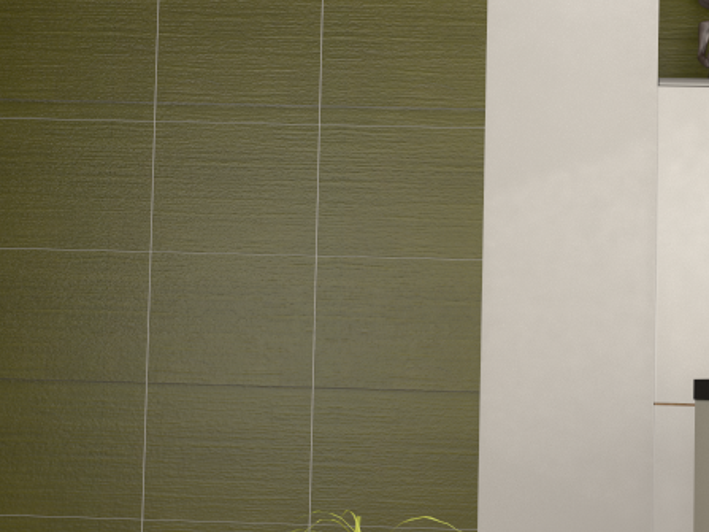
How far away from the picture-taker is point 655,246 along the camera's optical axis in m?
4.49

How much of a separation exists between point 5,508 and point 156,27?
159cm

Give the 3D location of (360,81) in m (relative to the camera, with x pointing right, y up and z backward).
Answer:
(0.02, 0.58, -4.48)

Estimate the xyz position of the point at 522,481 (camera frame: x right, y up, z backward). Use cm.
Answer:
(52, -67, -440)

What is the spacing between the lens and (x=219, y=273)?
441 centimetres

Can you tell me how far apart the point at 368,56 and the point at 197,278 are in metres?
0.89

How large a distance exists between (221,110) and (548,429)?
1.43m

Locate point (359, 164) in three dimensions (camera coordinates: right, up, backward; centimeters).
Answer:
(1, 32, -446)

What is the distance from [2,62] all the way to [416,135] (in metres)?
1.34

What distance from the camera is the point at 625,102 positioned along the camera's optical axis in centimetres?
452

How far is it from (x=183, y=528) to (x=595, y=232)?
158 centimetres

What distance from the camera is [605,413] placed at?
4433 mm

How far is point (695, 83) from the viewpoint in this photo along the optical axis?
14.9ft

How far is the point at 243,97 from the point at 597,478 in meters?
1.62

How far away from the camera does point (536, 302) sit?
4.45 m

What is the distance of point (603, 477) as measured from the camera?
4.42 metres

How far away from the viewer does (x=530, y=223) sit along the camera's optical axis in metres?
4.47

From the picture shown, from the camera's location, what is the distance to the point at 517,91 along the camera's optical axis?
4.51 m
